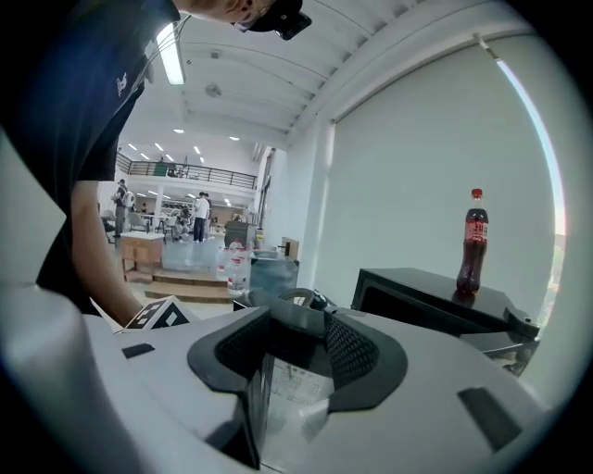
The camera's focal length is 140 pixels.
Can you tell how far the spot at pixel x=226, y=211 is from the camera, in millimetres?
5097 mm.
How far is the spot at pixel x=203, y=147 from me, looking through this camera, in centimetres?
428.9 cm.
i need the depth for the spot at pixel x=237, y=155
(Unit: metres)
4.904 m.
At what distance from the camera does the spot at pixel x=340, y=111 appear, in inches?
48.5 in.
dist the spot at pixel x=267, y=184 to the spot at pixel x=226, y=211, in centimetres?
191.3 cm.
